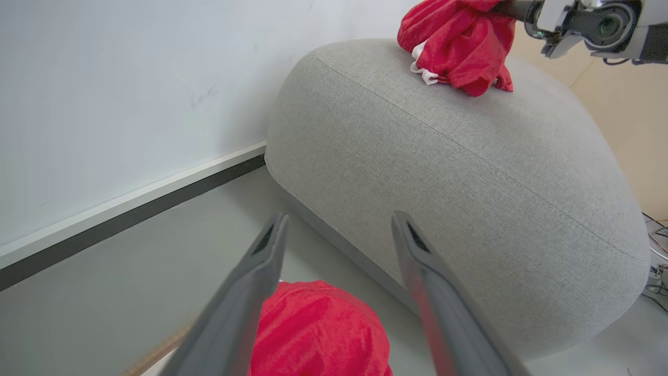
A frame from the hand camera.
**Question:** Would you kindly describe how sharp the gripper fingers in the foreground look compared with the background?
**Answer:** The gripper fingers look blurry, while the background is sharper.

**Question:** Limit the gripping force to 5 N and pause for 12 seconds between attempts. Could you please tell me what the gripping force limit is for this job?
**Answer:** 5 N

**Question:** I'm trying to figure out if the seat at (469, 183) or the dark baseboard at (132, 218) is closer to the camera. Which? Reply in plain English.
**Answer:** Of the seat at (469, 183) and the dark baseboard at (132, 218), the camera is closer to the seat.

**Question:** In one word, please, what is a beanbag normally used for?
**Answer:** Sitting

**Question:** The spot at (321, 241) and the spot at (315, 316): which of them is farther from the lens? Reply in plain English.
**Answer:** Ranking the spot at (321, 241) and the spot at (315, 316) by depth, the farther comes out as the spot at (321, 241).

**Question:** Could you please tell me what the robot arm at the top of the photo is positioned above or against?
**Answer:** It is at the top of the large grey cushioned object, by some bunched fabric.

